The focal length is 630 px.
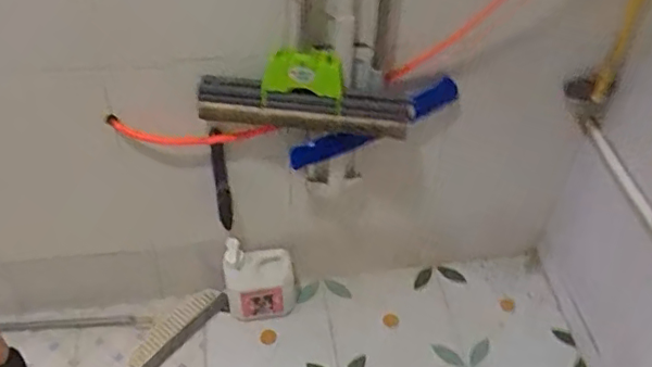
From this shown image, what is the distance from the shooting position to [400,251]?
1541 millimetres

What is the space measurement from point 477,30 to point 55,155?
34.01 inches

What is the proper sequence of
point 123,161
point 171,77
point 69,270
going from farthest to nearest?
point 69,270
point 123,161
point 171,77

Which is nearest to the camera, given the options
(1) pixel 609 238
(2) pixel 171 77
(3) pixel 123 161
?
(2) pixel 171 77

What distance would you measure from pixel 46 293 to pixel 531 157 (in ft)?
3.836

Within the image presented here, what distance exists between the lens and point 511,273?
1530mm

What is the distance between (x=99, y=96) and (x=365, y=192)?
0.617m

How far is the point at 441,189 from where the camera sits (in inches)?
58.15

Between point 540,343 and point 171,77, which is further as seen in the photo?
point 540,343

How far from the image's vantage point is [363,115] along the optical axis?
3.513ft

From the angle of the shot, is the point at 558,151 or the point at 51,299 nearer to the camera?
the point at 558,151

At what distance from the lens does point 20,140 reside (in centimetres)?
130.4

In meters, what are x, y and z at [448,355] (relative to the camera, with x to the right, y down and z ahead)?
(0.275, 0.387, 1.423)

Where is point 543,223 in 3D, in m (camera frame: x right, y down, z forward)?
(0.503, 0.092, 1.461)

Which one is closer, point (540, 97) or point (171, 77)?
point (171, 77)

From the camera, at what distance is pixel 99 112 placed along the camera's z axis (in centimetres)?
119.1

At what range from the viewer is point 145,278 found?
1.548 m

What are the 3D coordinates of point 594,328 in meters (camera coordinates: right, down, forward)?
(0.613, 0.331, 1.443)

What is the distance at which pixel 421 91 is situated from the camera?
3.710ft

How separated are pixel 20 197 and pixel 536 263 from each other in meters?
1.176

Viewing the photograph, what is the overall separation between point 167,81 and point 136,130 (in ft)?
0.354

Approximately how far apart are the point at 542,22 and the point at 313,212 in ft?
1.899

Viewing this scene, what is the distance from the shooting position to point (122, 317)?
4.911 ft
